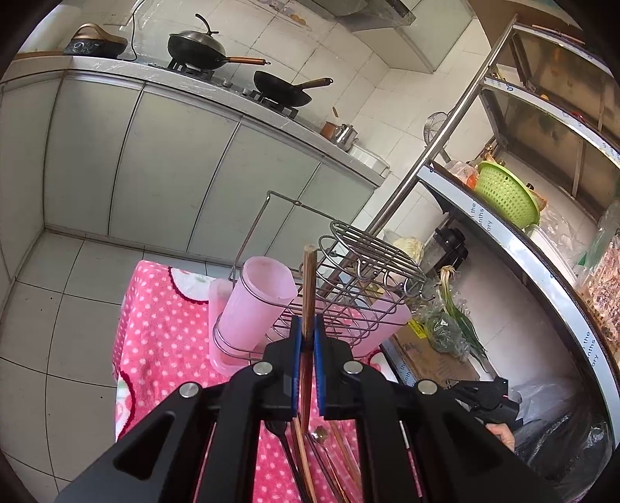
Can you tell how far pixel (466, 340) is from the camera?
About 601 millimetres.

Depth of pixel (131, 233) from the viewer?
About 820 millimetres.

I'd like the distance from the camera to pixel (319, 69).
About 1093 millimetres.

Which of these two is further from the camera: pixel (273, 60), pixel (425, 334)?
Pixel (273, 60).

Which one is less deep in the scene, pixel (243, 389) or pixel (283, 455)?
Pixel (243, 389).

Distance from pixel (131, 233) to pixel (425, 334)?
About 1190 millimetres.

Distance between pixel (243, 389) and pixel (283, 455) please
About 274 millimetres.

